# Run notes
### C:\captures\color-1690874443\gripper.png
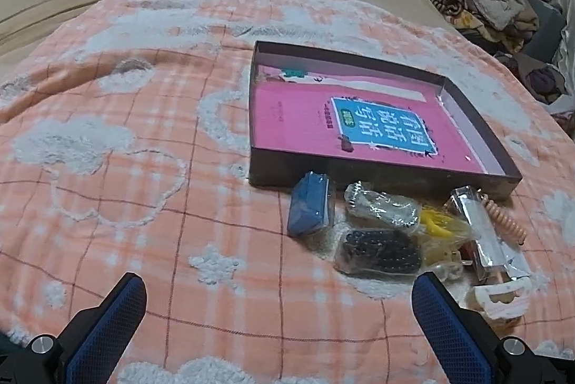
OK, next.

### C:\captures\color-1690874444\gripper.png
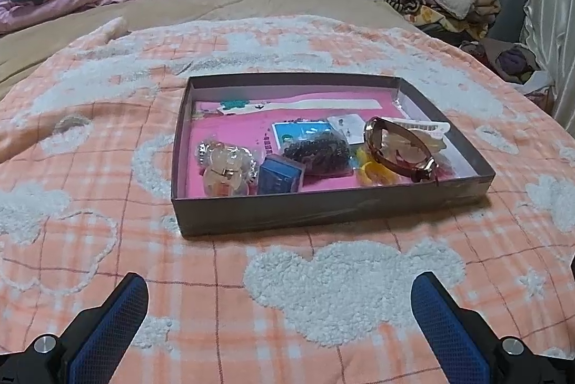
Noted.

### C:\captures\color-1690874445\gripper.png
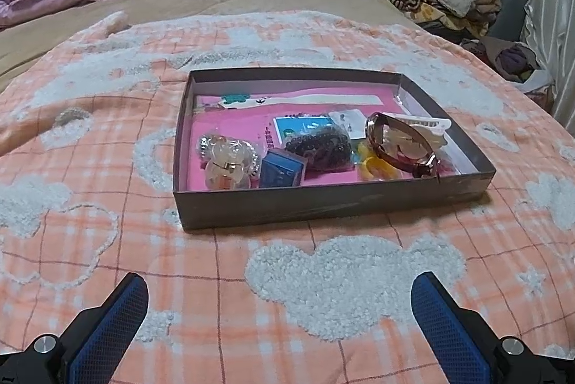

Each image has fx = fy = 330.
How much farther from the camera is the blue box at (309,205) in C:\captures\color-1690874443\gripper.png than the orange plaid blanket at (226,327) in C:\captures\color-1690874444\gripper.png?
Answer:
3.5 cm.
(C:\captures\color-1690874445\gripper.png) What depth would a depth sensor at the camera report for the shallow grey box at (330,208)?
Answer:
Approx. 25.7 cm.
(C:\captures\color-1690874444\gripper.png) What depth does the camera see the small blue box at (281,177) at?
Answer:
Approx. 24.3 cm.
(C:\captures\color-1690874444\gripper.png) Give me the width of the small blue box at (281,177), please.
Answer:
Approx. 3.5 cm.
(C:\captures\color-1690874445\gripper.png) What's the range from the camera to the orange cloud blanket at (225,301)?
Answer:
Approx. 20.8 cm.
